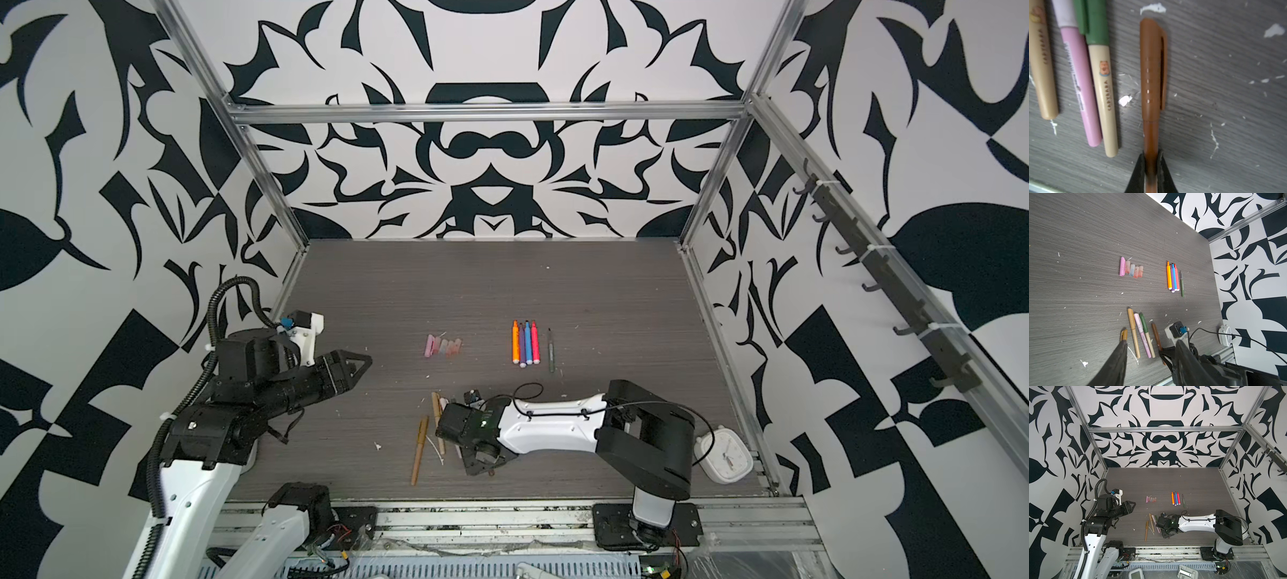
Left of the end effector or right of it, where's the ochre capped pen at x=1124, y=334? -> I'm going with left.
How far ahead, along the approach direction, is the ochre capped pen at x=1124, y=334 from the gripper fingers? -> About 15.3 centimeters, forward only.
